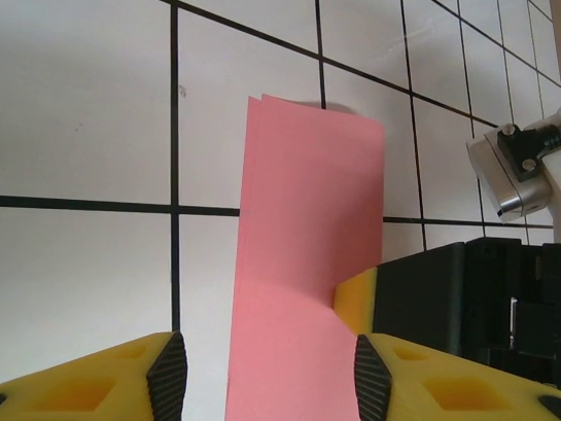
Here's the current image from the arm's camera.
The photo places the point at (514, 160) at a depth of 194 millimeters.
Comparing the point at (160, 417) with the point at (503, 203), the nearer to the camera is the point at (160, 417).
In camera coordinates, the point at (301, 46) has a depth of 244 millimeters.
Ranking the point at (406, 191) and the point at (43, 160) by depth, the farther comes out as the point at (406, 191).
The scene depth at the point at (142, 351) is 80 millimeters.
